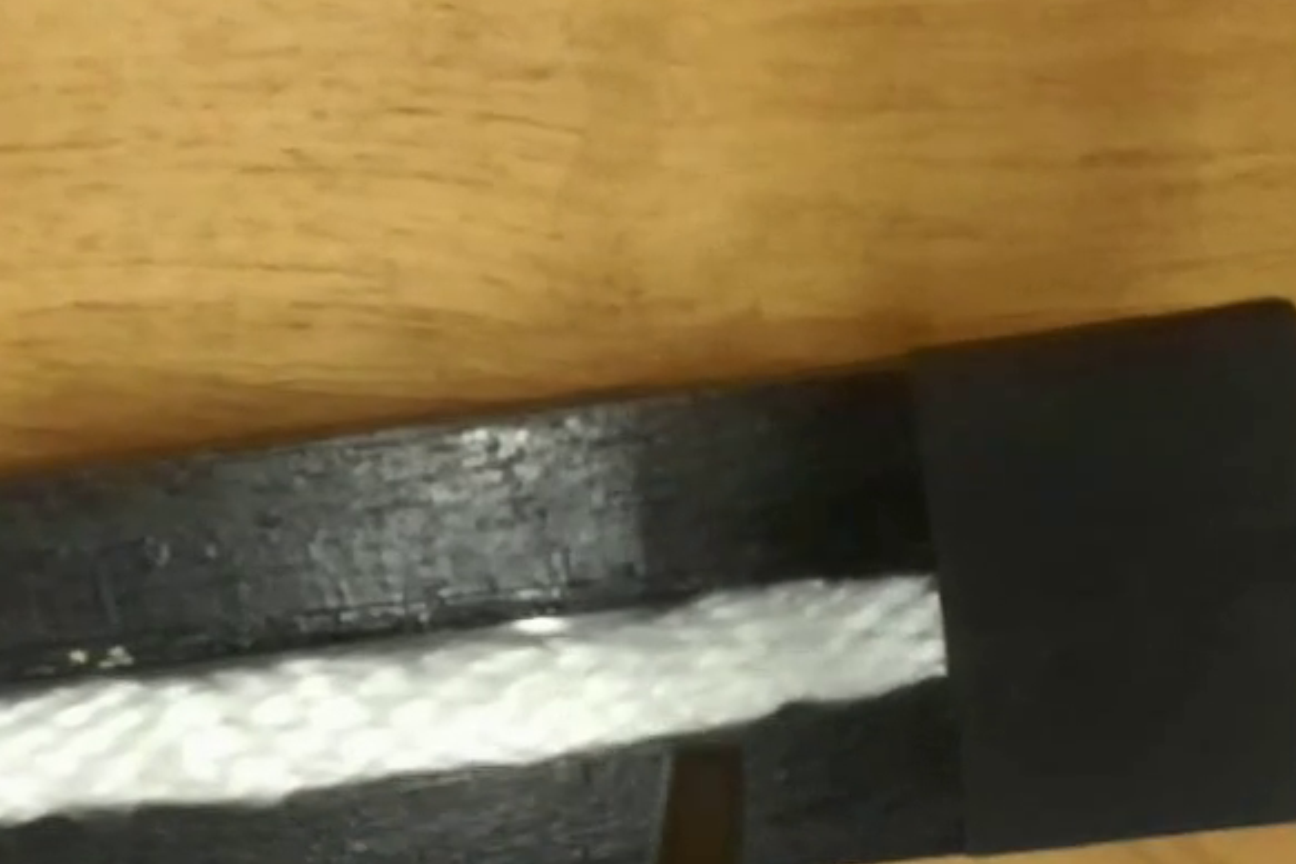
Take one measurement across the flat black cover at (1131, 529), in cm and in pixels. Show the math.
Real size ≈ 6.9 cm
Endpoints: (1109, 325), (1164, 833)
Size in the image = √((1164 - 1109)² + (833 - 325)²) = 511 px
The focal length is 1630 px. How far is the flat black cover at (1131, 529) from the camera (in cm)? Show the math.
Distance = focal length · real size / size in the image = 1630 · 6.9 / 511 = 22.0 cm
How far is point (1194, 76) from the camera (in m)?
0.243
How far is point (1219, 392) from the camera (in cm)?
20.4
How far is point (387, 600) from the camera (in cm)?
21.1
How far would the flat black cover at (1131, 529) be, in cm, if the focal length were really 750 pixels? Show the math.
Distance = focal length · real size / size in the image = 750 · 6.9 / 511 = 10.1 cm
